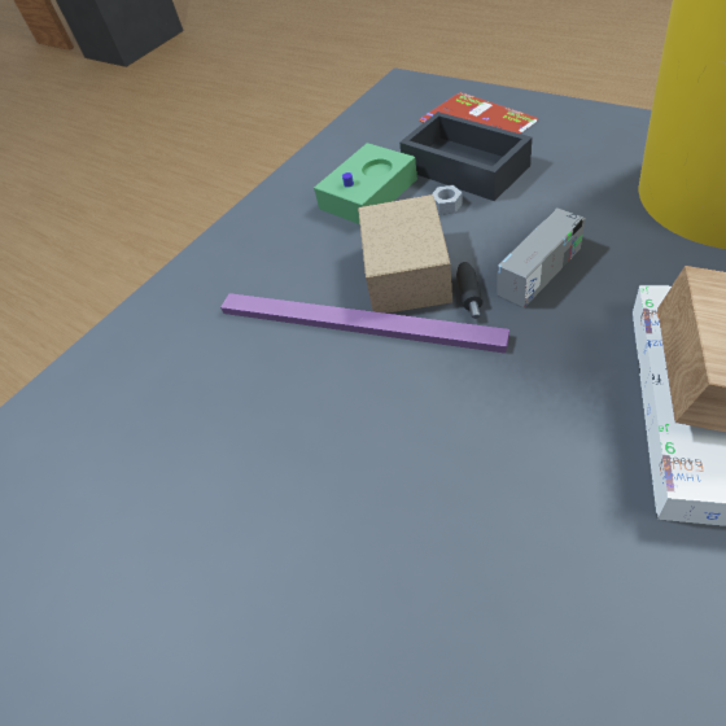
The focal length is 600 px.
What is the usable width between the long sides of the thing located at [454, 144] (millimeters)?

~39mm

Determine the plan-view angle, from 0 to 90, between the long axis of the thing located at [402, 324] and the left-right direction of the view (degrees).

~18°

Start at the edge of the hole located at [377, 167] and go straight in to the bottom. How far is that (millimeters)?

~4mm

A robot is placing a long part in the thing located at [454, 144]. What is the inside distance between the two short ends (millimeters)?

~75mm

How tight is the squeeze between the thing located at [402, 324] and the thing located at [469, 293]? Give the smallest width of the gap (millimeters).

~6mm

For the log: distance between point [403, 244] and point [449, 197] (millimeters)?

~96mm

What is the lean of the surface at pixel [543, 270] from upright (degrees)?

~1°

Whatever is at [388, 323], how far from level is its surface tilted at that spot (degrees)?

~2°

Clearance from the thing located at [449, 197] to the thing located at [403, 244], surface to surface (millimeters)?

~22mm

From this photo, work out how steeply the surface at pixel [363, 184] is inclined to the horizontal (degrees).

~0°

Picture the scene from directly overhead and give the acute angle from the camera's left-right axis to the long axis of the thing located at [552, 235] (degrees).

~47°

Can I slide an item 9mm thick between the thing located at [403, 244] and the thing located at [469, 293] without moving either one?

no

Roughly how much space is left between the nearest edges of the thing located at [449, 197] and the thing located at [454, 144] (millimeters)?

~10mm

